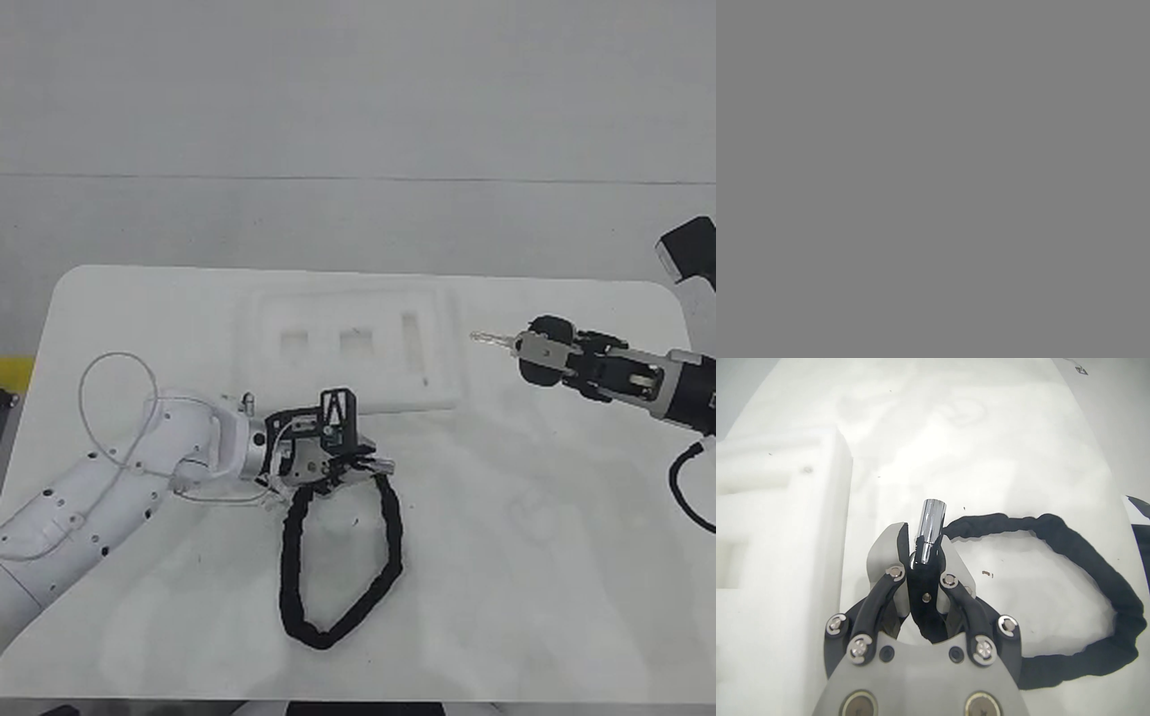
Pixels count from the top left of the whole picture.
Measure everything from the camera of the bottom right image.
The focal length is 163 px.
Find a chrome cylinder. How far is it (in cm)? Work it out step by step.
Location: (933, 520)
Edges: (922, 563), (936, 499)
Span in pixels = sqrt((936 - 922)^2 + (563 - 499)^2) = 66 px
True span ≈ 5.0 cm
Depth = focal length * true span / span in pixels = 163 * 5.0 / 66 = 12.3 cm
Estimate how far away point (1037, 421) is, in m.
0.242
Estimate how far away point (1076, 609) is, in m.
0.155
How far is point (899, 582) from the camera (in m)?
0.085
